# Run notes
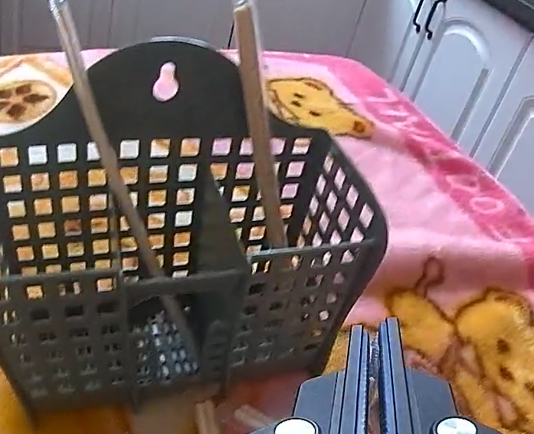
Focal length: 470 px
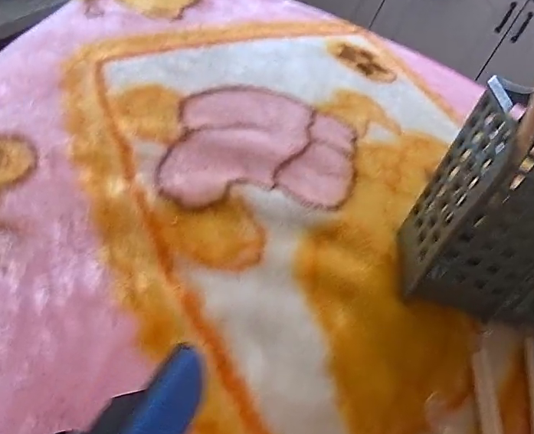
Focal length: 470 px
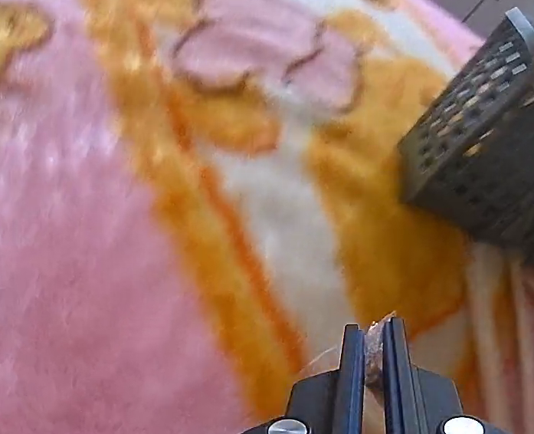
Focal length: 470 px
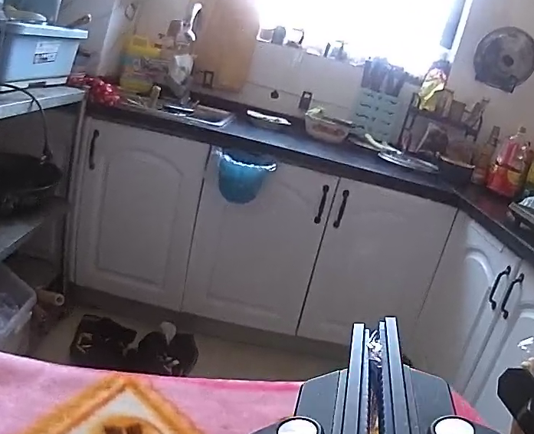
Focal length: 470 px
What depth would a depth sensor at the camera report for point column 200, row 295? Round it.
About 1.58 metres.
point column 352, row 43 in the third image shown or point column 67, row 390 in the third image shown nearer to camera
Point column 67, row 390 in the third image shown.
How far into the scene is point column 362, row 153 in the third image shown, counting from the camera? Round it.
About 0.28 metres.
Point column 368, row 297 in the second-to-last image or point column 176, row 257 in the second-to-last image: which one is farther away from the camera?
Point column 368, row 297 in the second-to-last image.
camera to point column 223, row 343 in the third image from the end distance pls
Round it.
About 0.21 metres.
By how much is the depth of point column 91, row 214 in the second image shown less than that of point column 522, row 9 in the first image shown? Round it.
0.46 metres.
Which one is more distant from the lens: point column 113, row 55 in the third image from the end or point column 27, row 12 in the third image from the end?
Point column 27, row 12 in the third image from the end.
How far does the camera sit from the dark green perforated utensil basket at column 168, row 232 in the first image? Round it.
About 0.25 metres.
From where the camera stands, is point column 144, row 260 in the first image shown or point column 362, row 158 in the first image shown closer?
Point column 144, row 260 in the first image shown.
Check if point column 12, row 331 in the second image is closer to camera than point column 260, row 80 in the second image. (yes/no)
Yes.
